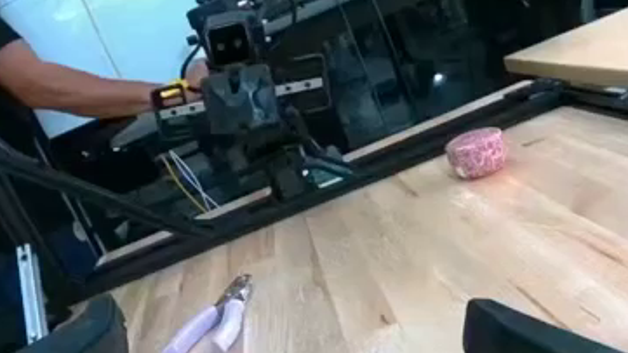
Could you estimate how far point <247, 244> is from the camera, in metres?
0.744 metres
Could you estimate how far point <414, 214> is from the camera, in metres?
0.630 metres
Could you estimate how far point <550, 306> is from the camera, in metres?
0.397 metres
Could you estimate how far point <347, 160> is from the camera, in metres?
0.886 metres
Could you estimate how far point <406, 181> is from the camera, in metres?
0.740 metres
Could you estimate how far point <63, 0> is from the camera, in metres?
2.730 metres
